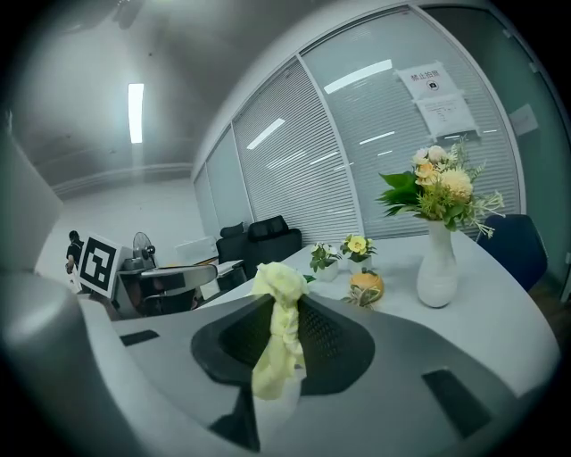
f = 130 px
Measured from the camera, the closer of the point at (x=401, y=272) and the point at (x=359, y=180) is the point at (x=401, y=272).
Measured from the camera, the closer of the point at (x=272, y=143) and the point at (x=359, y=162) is the point at (x=359, y=162).
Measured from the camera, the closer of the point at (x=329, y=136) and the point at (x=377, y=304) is the point at (x=377, y=304).
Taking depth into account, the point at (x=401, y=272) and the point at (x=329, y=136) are 899 mm apart.
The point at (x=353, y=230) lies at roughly 851 mm from the camera.
